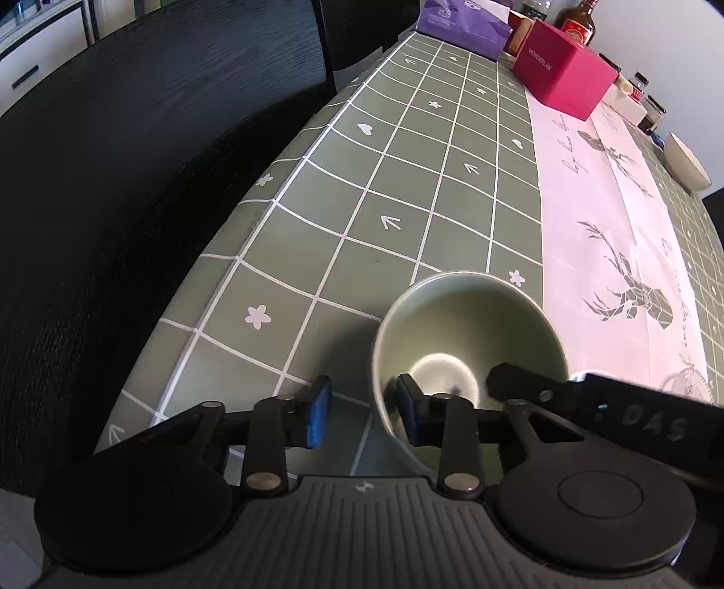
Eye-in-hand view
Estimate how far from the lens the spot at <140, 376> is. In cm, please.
14.9 centimetres.

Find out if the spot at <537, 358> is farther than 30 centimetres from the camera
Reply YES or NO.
NO.

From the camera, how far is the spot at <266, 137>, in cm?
25.3 centimetres.

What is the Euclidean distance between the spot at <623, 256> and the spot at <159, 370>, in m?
0.409 metres.

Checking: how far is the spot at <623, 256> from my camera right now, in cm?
27.6 centimetres.

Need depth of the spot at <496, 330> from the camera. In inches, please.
6.4 inches.

